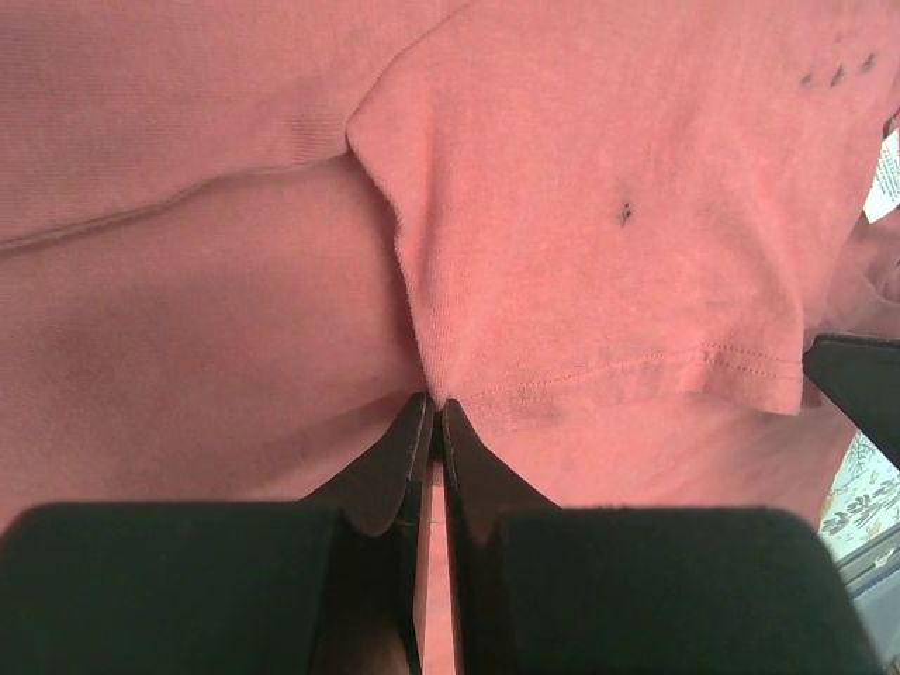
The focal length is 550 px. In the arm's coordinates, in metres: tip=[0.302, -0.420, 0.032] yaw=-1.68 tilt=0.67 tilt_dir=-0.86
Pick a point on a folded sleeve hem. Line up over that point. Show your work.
Folded sleeve hem: at (605, 381)
Going straight down, the gripper lands at: (415, 391)
Offset right in the picture: about 0.065 m
Offset up in the picture: about -0.010 m
Picture right, in the arm's axes = (cos(yaw), sin(yaw)) = (cos(-1.68), sin(-1.68)) = (-0.109, -0.994)
Picture up, in the arm's axes = (-sin(yaw), cos(yaw)) = (0.994, -0.109)
Move = offset right * picture right + offset up * picture up = 0.065 * (-0.109, -0.994) + (-0.010) * (0.994, -0.109) = (-0.017, -0.064) m
Target = tip + move = (0.302, -0.420) + (-0.017, -0.064) = (0.285, -0.484) m
Length of the move = sqrt((-0.017)^2 + (-0.064)^2) = 0.066 m
Lined up already (within 0.02 m)? 0.066 >= 0.02, so no
